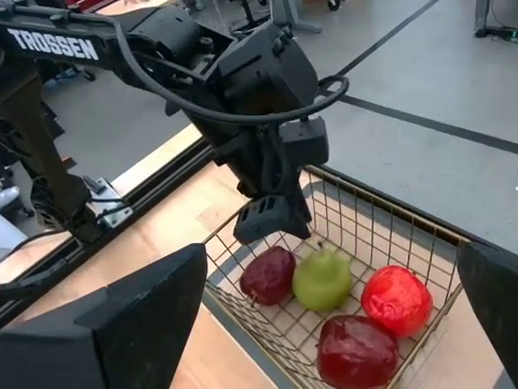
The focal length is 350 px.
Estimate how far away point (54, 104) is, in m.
3.604
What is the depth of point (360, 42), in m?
2.815
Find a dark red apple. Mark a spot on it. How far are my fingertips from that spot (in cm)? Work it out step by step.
Where the fingertips would meet: pixel (331, 256), depth ≈ 10.9 cm
Dark red apple: pixel (357, 345), depth ≈ 36.9 cm
Forward = object depth − fingertip depth = 36.9 − 10.9 = 26.0 cm
Right of the fingertips ≈ 5.3 cm
Down from the fingertips ≈ 13.9 cm
Straight-line distance = √(forward² + right² + down²) = √(26.0² + 5.3² + 13.9²) = 30.0 cm
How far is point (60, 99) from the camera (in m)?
3.652
